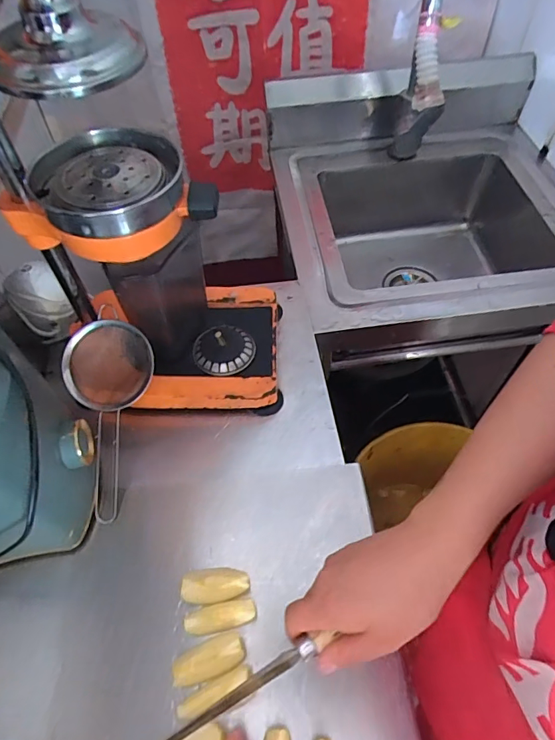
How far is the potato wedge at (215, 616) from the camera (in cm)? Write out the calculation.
Edges: (183, 625), (256, 609)
Physical size ≈ 6.6 cm
Size in the image = √((256 − 183)² + (625 − 609)²) = 75 px
Focal length ≈ 460 px
Depth = focal length × physical size ÷ size in the image = 460 × 6.6 ÷ 75 = 40.5 cm
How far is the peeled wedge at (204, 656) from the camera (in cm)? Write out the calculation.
Edges: (172, 678), (244, 642)
Physical size ≈ 6.8 cm
Size in the image = √((244 − 172)² + (678 − 642)²) = 80 px
Depth = focal length × physical size ÷ size in the image = 460 × 6.8 ÷ 80 = 39.1 cm
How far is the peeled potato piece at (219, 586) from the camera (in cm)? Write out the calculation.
Edges: (180, 591), (250, 583)
Physical size ≈ 6.5 cm
Size in the image = √((250 − 180)² + (591 − 583)²) = 70 px
Depth = focal length × physical size ÷ size in the image = 460 × 6.5 ÷ 70 = 42.7 cm
